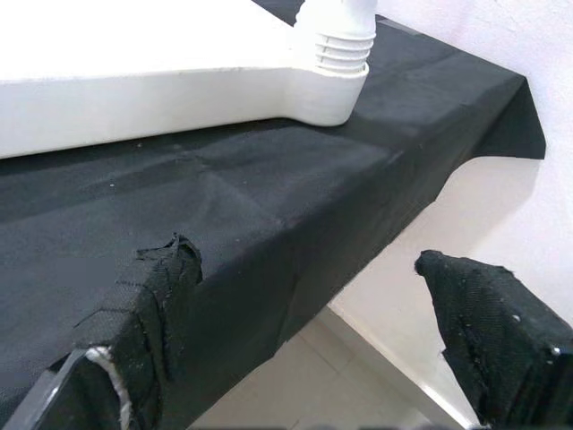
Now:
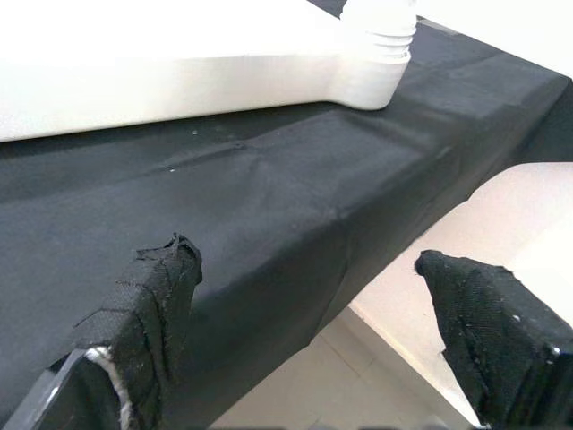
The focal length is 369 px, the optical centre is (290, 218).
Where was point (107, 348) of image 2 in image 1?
on the gripper
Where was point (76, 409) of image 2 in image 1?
on the gripper
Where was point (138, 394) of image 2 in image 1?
on the gripper
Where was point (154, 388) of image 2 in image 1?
on the gripper
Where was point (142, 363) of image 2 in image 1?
on the gripper
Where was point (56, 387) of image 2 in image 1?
on the gripper
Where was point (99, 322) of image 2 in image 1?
on the gripper
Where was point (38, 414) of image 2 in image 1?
on the gripper
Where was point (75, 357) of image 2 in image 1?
on the gripper
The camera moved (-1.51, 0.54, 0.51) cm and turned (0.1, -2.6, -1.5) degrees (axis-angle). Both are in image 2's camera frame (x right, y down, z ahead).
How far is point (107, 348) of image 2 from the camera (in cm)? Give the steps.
Same point in image 1: it moves with the camera, so can't triangulate
Depth ≈ 6.1 cm
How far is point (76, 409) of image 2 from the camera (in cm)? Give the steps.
Same point in image 1: it moves with the camera, so can't triangulate
Depth ≈ 5.9 cm
